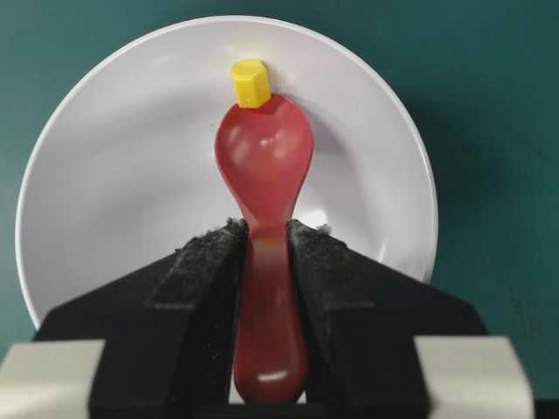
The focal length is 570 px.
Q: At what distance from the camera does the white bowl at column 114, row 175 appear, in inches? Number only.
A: 9.6
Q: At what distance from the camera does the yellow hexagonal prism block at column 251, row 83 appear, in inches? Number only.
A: 7.9
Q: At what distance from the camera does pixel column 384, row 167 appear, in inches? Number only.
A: 8.5
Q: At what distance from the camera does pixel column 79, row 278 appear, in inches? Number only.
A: 9.1
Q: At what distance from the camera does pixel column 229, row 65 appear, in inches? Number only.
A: 9.1
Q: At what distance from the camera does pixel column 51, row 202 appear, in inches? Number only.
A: 8.9
